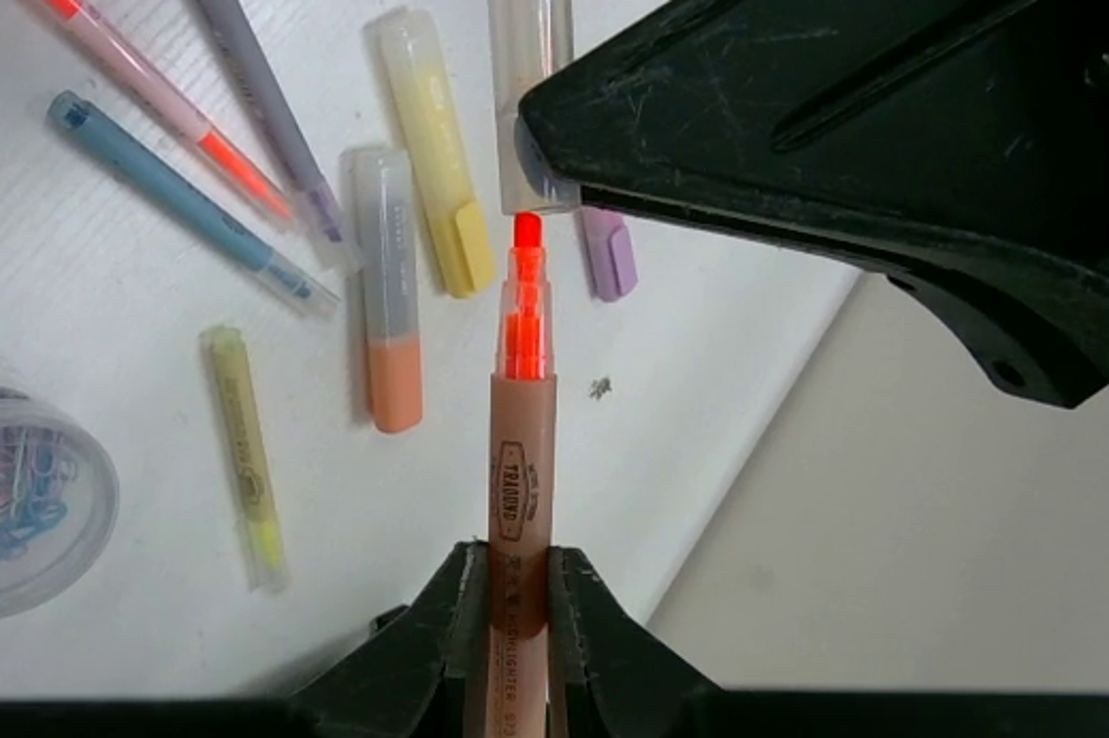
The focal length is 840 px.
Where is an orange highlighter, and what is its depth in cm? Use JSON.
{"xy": [525, 376], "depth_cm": 13.4}
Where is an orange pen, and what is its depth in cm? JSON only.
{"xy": [79, 18], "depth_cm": 22.6}
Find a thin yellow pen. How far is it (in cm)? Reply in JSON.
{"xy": [227, 348], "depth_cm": 29.7}
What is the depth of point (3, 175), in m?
0.230
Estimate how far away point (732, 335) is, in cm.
62.3
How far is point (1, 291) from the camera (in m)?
0.240
